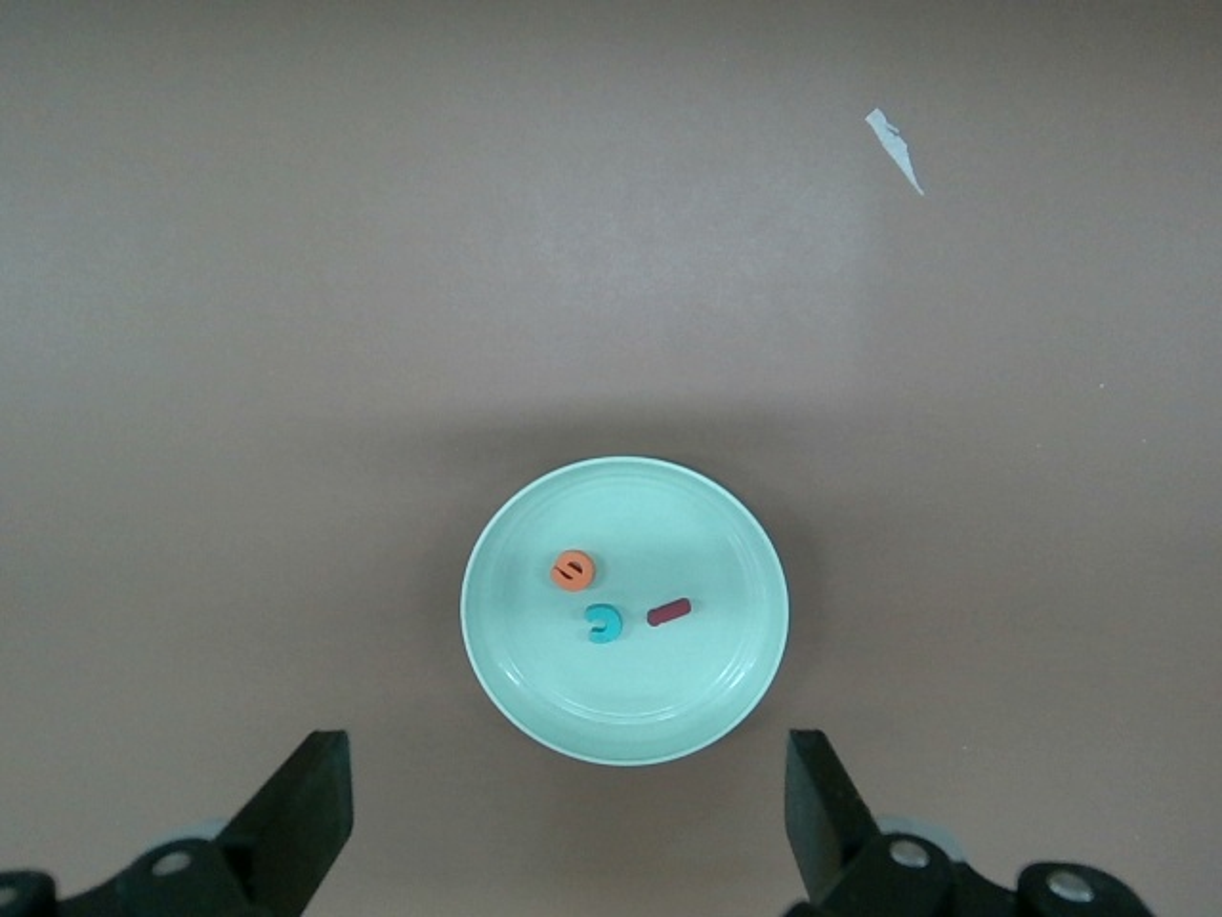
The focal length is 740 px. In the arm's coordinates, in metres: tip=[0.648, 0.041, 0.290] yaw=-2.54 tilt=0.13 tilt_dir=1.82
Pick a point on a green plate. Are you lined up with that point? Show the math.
Green plate: pixel (652, 696)
Going straight down, the gripper lands at: (620, 472)
Gap right in the picture ≈ 0.017 m
Gap up in the picture ≈ -0.149 m
Picture right, in the arm's axes = (cos(yaw), sin(yaw)) = (cos(-2.54), sin(-2.54)) = (-0.824, -0.566)
Picture up, in the arm's axes = (-sin(yaw), cos(yaw)) = (0.566, -0.824)
Move = gap right · picture right + gap up · picture up = 0.017 · (-0.824, -0.566) + (-0.149) · (0.566, -0.824) = (-0.098, 0.113) m
Target = tip + move = (0.648, 0.041) + (-0.098, 0.113) = (0.550, 0.154) m
Distance to move = √((-0.098)² + 0.113²) = 0.150 m
Lined up (within 0.02 m)? 0.150 ≥ 0.02, so no
